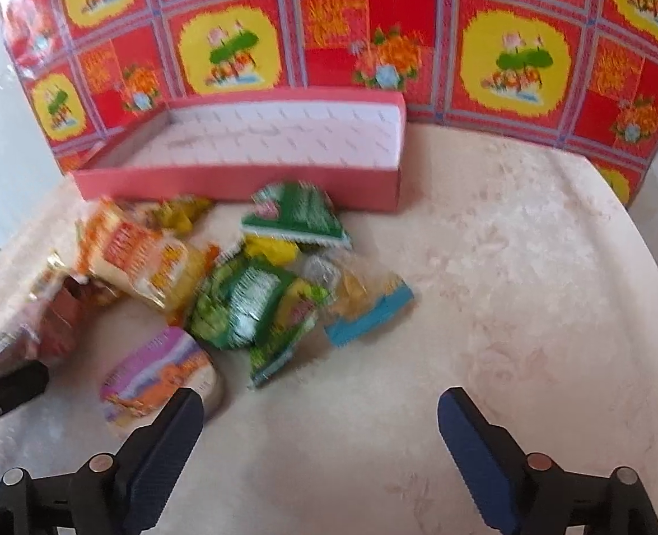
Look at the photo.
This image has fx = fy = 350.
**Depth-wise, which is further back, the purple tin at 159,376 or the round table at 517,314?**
round table

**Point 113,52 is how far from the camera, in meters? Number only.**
0.293

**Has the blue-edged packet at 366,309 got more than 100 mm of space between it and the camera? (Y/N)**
Y

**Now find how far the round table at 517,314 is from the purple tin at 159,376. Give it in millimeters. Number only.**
179

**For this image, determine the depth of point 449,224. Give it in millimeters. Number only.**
214

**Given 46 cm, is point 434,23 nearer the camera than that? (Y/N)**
Y

